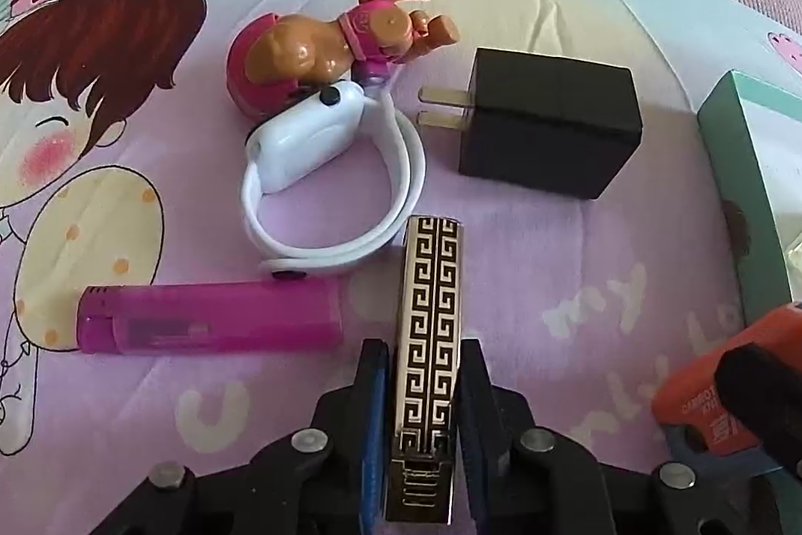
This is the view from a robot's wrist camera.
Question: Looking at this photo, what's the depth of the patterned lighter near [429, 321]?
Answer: 11.1 cm

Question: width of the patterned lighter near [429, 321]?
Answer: 1.5 cm

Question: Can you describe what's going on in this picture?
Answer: A black gripper is holding a gold and black patterned lighter over a pink cartoon-print fabric. Around it lie a bright pink lighter, a white wristwatch, a small toy figure and a black charger. Part of a green-edged box and an orange-red object show on the right.

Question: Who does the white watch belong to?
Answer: The photo doesn't show who owns the white watch, so I can't tell.

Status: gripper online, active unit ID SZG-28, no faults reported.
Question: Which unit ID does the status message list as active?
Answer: SZG-28

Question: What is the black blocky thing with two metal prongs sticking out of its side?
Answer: It's a black plug-in power adapter.

